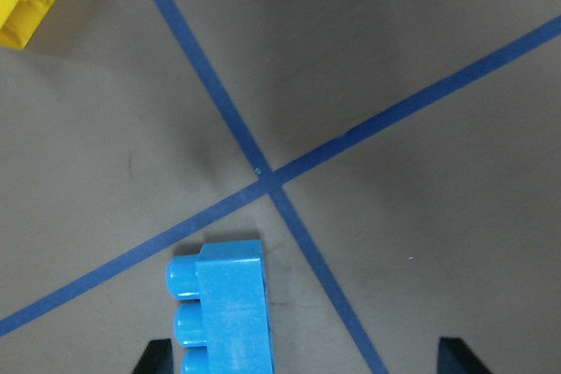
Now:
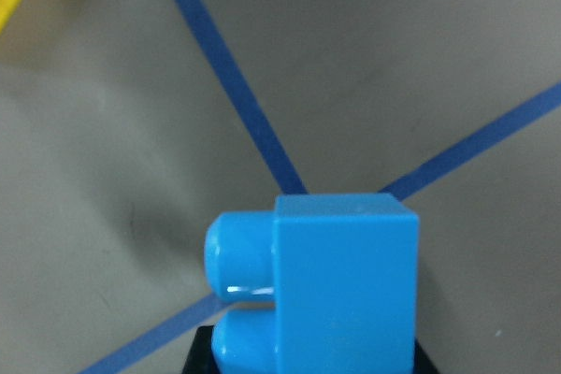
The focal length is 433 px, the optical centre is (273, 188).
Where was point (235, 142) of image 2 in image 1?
[204, 111]
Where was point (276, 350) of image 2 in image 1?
moved
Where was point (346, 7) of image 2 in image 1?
[286, 11]
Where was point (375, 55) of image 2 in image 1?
[308, 48]
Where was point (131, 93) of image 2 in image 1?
[129, 73]
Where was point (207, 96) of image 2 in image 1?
[183, 76]
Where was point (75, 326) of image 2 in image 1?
[91, 240]
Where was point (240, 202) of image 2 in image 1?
[208, 155]
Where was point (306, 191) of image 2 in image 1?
[256, 148]
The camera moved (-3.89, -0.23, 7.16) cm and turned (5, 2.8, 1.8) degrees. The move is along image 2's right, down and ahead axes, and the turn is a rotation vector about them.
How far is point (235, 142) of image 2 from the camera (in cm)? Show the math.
Same point in image 1: (204, 111)
Lens distortion: small
Without the rotation = (204, 111) rotated by (-5, -2.8, -1.8) degrees = (181, 151)
Disparity in x = 181 - 235 = -54 px
Pixels from centre = 181 - 273 = -92 px
Depth = (focal length × move right - pixels from centre × move ahead) / disparity = (433 × (-3.89) - (-92) × 7.16) / (-54) = (-1684.37 - (-658.72)) / (-54) = -1025.65 / (-54) = 19.0 cm
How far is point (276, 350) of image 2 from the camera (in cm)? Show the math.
Same point in image 1: it moved, so can't triangulate
Depth ≈ 12.1 cm
